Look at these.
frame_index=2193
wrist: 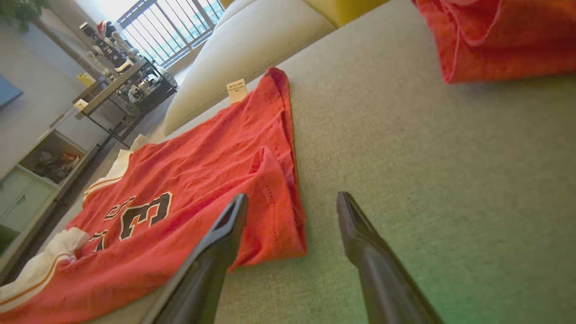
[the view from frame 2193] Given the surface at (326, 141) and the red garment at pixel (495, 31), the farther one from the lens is the surface at (326, 141).
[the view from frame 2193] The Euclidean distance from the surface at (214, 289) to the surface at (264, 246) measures 67 mm.
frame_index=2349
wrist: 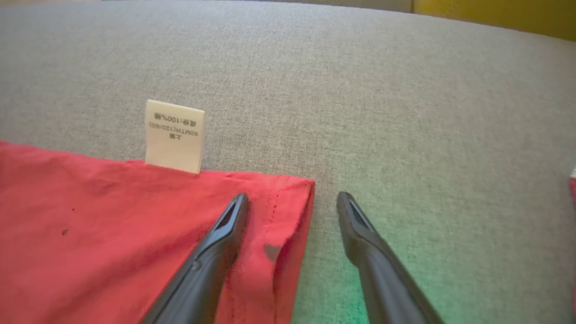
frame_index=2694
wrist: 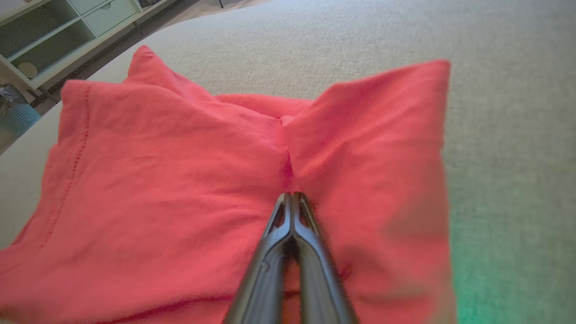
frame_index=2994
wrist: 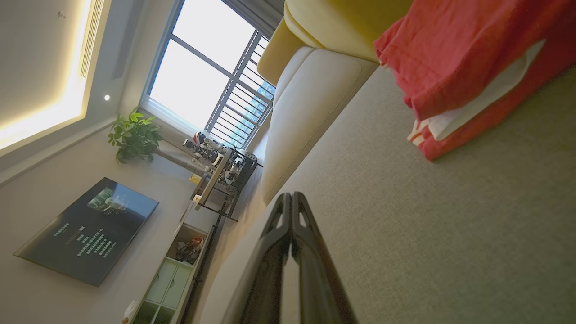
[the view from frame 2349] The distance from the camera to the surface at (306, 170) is 123 mm.
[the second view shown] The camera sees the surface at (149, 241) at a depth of 102 mm.
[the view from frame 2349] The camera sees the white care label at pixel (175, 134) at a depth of 109 mm.
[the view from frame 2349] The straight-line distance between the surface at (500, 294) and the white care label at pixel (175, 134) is 169 mm.
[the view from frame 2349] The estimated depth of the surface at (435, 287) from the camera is 98 mm.
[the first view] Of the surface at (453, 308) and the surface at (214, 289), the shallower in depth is the surface at (214, 289).
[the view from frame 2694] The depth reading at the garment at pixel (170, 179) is 112 mm.
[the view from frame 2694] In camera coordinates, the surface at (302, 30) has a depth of 206 mm.
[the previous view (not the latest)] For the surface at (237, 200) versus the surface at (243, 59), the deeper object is the surface at (243, 59).
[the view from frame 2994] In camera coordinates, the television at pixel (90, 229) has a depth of 2273 mm.
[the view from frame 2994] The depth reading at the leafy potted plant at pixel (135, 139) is 3217 mm.
